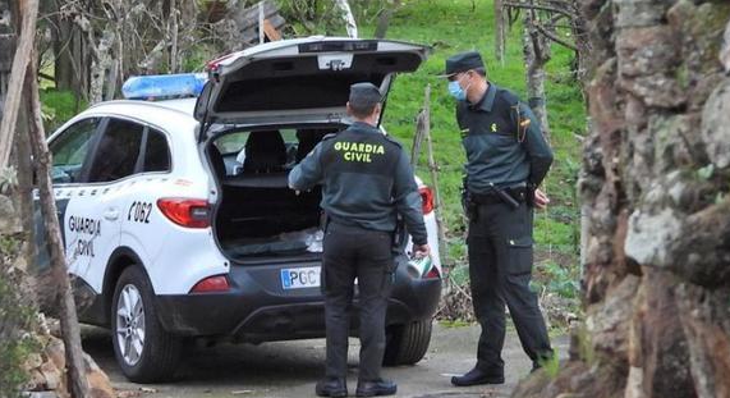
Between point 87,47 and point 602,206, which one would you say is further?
point 87,47

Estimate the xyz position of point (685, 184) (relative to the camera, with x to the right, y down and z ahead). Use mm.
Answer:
(673, -30, 7943)

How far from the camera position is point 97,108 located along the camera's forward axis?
24.4 metres

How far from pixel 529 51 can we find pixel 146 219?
979 centimetres

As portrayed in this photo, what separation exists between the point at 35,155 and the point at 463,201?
4014 mm

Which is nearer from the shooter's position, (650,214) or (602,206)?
(650,214)

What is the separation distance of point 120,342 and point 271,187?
1.32 meters

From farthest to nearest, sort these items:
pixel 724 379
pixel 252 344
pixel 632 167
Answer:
1. pixel 252 344
2. pixel 632 167
3. pixel 724 379

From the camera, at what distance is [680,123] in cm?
840

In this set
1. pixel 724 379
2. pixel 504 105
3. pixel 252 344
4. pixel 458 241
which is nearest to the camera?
pixel 724 379

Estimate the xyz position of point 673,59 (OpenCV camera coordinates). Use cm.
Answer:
(71, -32, 878)

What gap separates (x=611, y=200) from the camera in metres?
10.1

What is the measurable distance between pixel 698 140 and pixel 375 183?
42.3ft

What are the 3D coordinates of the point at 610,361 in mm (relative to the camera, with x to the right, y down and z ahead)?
(613, 405, 9451)

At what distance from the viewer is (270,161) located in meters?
23.6

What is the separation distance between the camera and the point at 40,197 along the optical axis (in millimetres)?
18754

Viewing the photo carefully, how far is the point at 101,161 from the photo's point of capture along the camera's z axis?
23.7 meters

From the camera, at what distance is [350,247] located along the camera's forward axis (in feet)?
68.6

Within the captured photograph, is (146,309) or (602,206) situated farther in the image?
(146,309)

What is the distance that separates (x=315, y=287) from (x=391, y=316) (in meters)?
0.76

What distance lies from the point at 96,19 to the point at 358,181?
44.3ft

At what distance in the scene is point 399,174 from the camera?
21.2 metres

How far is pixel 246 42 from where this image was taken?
4155 cm
